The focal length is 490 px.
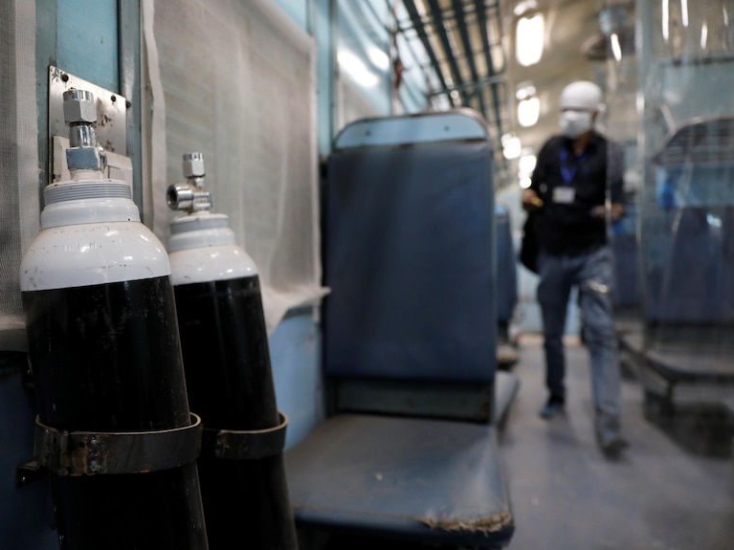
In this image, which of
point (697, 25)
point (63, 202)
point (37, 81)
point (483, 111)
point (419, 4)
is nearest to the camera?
point (63, 202)

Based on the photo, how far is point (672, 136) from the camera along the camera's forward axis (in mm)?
1946

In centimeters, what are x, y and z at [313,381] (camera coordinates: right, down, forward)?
(-15, 30, 136)

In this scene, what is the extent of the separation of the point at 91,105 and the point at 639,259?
100 inches

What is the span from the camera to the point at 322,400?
1.42 m

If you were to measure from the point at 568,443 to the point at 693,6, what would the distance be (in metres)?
1.50

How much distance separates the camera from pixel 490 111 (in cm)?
426

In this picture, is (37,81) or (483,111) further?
(483,111)

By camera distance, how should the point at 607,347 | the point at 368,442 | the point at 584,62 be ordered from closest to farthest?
the point at 368,442, the point at 607,347, the point at 584,62

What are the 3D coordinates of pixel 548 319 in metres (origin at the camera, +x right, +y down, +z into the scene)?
(0.79, 0.20, 2.15)

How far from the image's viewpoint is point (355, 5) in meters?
1.79

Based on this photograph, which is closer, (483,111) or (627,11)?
(627,11)

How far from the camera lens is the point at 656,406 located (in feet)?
7.44

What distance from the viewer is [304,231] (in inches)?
51.1

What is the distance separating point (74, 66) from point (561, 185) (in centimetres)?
189

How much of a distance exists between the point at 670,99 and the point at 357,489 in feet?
6.49

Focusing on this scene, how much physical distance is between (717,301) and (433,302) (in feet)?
5.26

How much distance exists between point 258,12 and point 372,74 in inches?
42.9

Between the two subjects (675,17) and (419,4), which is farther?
(419,4)

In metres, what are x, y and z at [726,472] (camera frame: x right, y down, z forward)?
(1.18, 0.65, 1.63)

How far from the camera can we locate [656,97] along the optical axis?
6.73 feet

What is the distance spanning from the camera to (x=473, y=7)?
2502 mm

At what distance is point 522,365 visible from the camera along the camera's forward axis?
3592 mm
